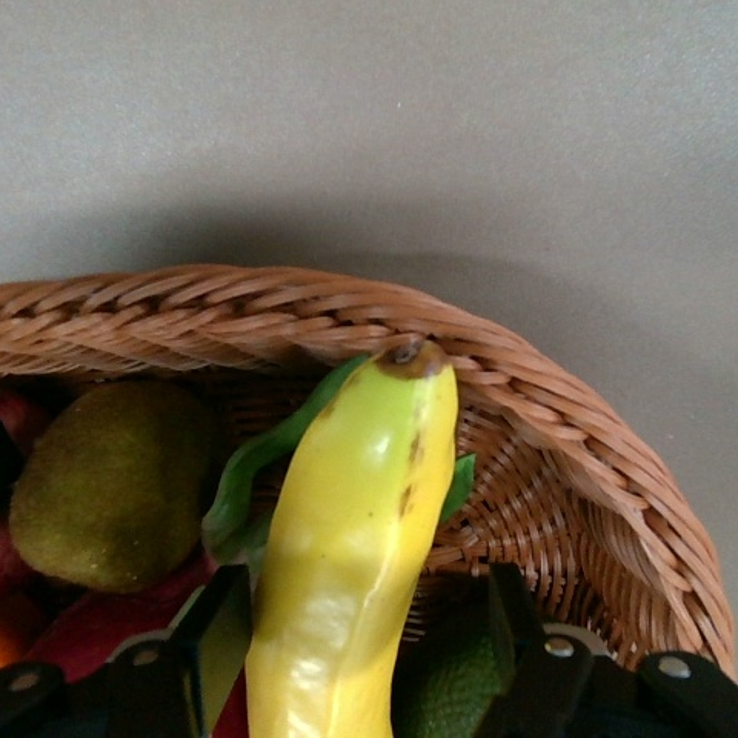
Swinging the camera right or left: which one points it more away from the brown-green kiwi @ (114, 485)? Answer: right
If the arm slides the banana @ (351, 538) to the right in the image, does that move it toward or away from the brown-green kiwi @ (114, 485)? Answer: away from
